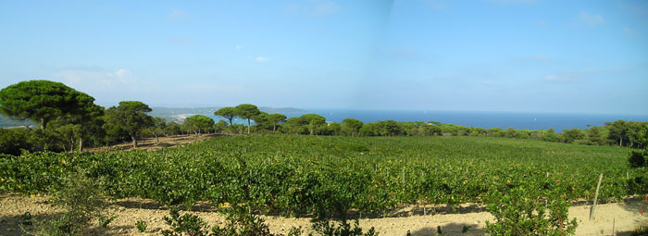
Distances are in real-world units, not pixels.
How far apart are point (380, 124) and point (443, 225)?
2177 inches

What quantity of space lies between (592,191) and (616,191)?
94 cm

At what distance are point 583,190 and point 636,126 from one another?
62823 millimetres

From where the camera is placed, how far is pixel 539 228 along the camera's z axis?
431 centimetres

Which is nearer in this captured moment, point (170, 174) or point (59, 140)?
point (170, 174)

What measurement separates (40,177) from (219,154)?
8679mm

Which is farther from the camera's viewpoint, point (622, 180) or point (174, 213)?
point (622, 180)

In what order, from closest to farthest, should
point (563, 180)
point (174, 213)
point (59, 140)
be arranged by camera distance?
1. point (174, 213)
2. point (563, 180)
3. point (59, 140)

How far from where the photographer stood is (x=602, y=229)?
7.25 metres

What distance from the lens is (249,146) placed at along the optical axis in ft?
82.1

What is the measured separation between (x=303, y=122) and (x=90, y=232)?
5199 centimetres

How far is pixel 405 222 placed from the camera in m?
7.40

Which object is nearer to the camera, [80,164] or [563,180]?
[80,164]

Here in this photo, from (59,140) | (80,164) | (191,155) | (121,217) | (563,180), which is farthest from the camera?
(59,140)

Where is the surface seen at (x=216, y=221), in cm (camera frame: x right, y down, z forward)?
(-287, 276, 686)

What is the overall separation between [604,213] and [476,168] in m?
4.51

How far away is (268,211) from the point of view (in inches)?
302

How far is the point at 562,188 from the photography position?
10.1 meters

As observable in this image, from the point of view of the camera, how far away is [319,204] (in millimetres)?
7328

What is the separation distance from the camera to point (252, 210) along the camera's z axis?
7.99 meters

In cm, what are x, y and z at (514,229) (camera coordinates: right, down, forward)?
(326, 192, 441)

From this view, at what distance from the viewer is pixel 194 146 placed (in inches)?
921

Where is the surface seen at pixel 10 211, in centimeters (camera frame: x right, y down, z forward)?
(-824, 246, 677)
